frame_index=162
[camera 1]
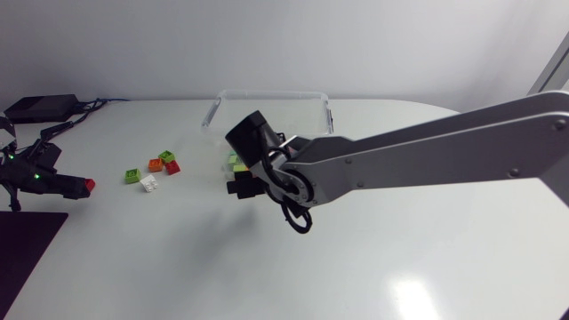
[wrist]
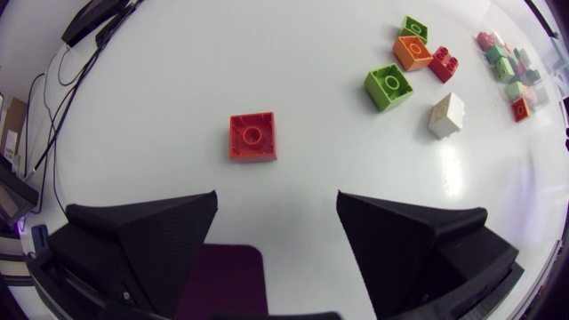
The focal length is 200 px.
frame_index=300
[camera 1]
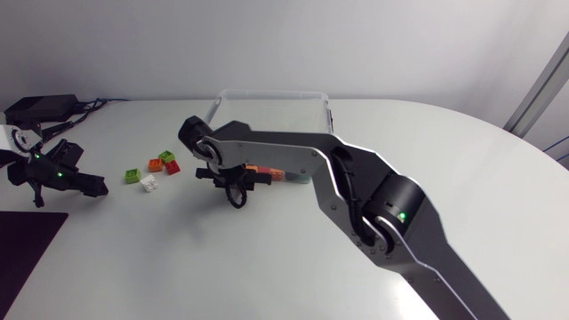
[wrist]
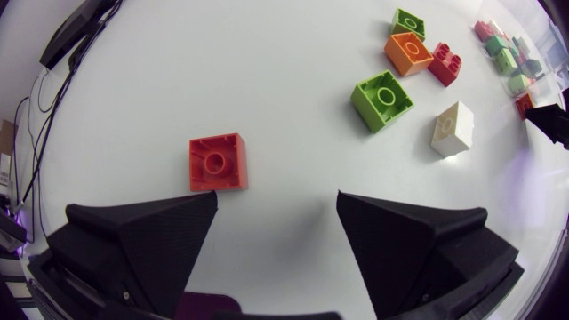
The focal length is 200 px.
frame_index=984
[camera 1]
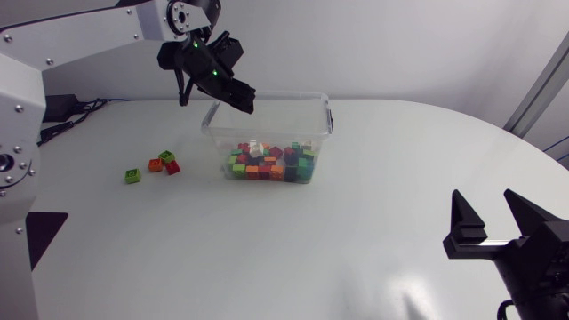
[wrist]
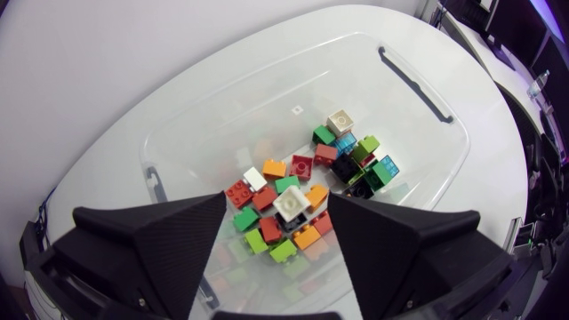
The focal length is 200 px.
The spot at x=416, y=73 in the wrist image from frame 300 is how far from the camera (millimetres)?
Looking through the camera, the spot at x=416, y=73 in the wrist image from frame 300 is about 141 millimetres away.
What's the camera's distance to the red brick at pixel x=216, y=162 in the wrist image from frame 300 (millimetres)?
In camera coordinates, the red brick at pixel x=216, y=162 in the wrist image from frame 300 has a depth of 122 millimetres.
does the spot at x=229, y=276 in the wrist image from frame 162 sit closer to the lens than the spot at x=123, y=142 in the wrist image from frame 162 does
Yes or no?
yes
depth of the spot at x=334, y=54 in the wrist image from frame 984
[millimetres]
The picture puts the spot at x=334, y=54 in the wrist image from frame 984 at a depth of 208 millimetres.
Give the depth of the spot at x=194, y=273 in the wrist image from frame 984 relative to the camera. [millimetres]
In camera coordinates, the spot at x=194, y=273 in the wrist image from frame 984 has a depth of 67 millimetres.
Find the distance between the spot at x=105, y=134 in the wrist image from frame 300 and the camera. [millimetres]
The distance between the lens and the spot at x=105, y=134 in the wrist image from frame 300 is 153 millimetres.
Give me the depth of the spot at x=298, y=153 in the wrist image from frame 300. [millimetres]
The spot at x=298, y=153 in the wrist image from frame 300 is at a depth of 132 millimetres.
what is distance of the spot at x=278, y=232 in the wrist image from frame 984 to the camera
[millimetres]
The z-distance from the camera to the spot at x=278, y=232 in the wrist image from frame 984 is 245 millimetres.
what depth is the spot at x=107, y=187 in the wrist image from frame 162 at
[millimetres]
The depth of the spot at x=107, y=187 in the wrist image from frame 162 is 163 millimetres.
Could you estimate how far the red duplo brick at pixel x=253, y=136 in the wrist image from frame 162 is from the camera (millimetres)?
The distance between the camera and the red duplo brick at pixel x=253, y=136 in the wrist image from frame 162 comes out to 154 millimetres.
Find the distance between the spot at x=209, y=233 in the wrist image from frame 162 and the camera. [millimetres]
The spot at x=209, y=233 in the wrist image from frame 162 is at a depth of 144 millimetres.
